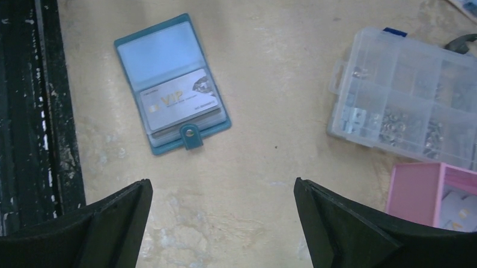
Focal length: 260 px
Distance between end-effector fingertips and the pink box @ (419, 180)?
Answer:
The pink box is 9.7 inches away.
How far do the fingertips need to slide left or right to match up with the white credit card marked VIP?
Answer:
2.0 inches to the left, more or less.
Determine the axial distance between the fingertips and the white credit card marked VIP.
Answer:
Something like 7.0 inches.
